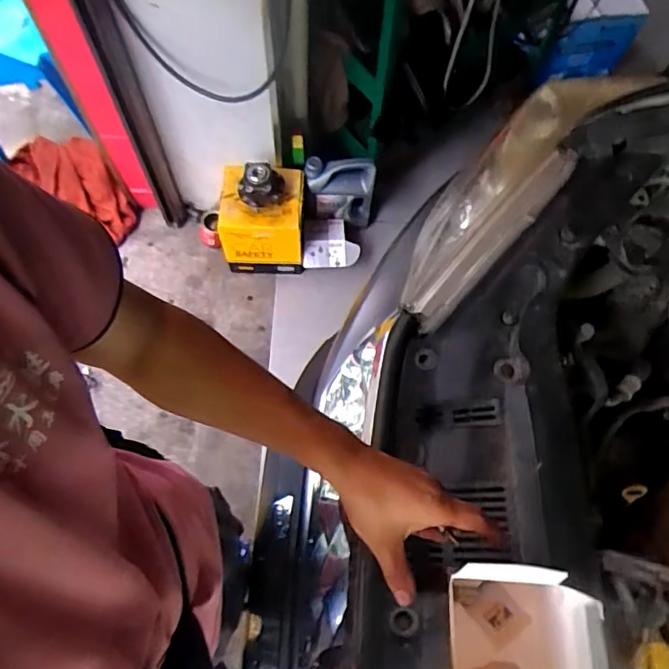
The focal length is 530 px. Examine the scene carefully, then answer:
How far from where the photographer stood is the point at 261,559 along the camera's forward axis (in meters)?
0.82

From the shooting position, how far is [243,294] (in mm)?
1549

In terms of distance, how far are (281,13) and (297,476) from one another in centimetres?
89.0

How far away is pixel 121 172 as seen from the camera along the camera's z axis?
1440 millimetres

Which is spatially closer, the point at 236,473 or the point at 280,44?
the point at 280,44

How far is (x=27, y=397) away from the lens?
282 mm

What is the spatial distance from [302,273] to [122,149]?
585mm

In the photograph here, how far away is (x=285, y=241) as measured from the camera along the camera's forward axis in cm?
142.2

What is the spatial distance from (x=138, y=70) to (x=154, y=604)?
1052 millimetres

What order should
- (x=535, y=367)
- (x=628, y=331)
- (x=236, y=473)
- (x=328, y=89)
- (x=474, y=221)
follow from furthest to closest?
(x=236, y=473) > (x=328, y=89) > (x=628, y=331) > (x=474, y=221) > (x=535, y=367)

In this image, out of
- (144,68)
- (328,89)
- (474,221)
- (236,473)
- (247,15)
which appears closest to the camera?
(474,221)

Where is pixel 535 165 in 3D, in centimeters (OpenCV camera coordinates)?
(27.1, -22.7, 71.8)

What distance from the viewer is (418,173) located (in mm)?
1813

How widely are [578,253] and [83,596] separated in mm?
609

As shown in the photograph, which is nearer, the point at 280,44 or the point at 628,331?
the point at 628,331

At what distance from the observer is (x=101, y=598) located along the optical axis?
0.35 m

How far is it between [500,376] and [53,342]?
1.501 ft

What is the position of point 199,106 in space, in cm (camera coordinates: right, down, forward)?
(-29.8, -50.3, 117.4)

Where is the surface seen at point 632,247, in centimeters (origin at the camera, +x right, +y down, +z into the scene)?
(37.4, -10.9, 66.9)

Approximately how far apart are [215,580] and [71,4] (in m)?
0.95

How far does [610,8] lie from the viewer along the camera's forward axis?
1.55m

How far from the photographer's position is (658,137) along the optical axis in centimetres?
68.2
